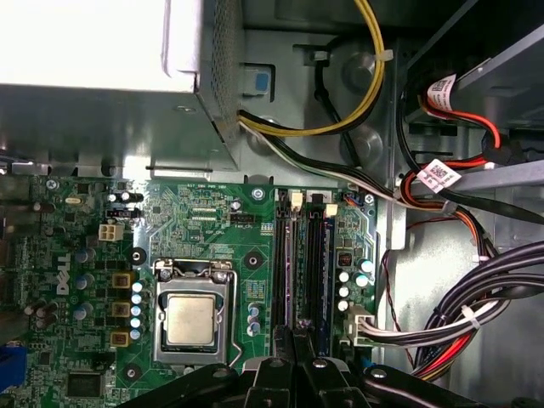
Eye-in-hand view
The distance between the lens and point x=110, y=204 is 216 millimetres.
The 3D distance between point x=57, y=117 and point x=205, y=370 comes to 90 millimetres.
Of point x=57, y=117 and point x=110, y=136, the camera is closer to point x=57, y=117.
